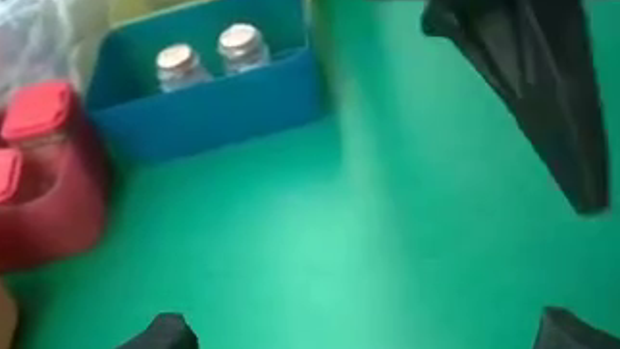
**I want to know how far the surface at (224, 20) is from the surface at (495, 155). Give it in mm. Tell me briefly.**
Between the surface at (224, 20) and the surface at (495, 155), the distance is 280 mm.

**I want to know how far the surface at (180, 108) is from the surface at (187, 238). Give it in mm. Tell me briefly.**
Between the surface at (180, 108) and the surface at (187, 238), the distance is 103 mm.

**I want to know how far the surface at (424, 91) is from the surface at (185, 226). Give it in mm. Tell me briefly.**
Between the surface at (424, 91) and the surface at (185, 226), the distance is 220 mm.

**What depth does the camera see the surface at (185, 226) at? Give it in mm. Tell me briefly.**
The surface at (185, 226) sits 478 mm from the camera.

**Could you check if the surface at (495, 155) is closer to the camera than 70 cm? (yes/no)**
yes

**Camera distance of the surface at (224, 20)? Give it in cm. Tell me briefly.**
The estimated depth of the surface at (224, 20) from the camera is 58.3 cm.

